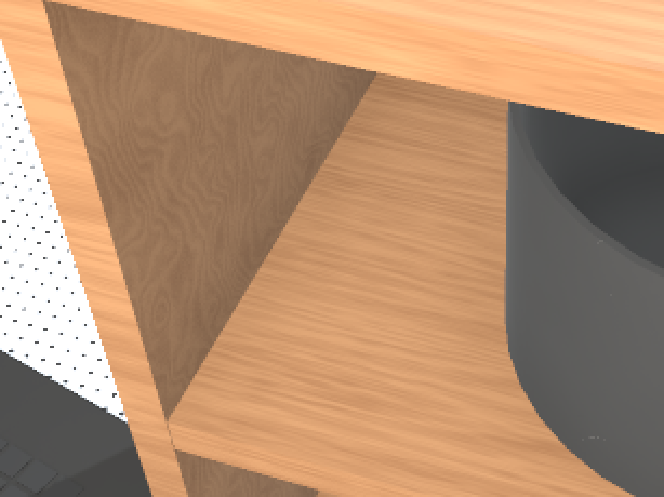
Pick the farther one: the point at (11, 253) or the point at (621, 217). point at (11, 253)
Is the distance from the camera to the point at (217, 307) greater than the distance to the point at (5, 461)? No.
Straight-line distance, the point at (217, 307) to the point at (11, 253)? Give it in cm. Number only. 39.7
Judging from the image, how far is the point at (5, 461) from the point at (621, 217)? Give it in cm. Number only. 38.5
